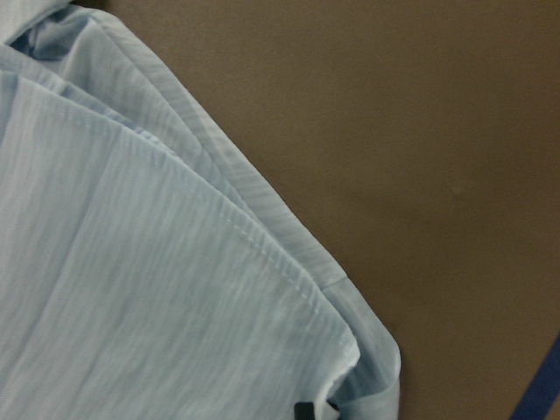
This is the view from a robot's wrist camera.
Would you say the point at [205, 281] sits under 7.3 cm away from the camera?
No.
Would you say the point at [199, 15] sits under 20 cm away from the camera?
Yes.
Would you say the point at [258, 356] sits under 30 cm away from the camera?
Yes.
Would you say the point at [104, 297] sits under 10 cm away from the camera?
No.
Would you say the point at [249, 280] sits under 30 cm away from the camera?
Yes.
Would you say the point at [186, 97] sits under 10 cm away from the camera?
No.
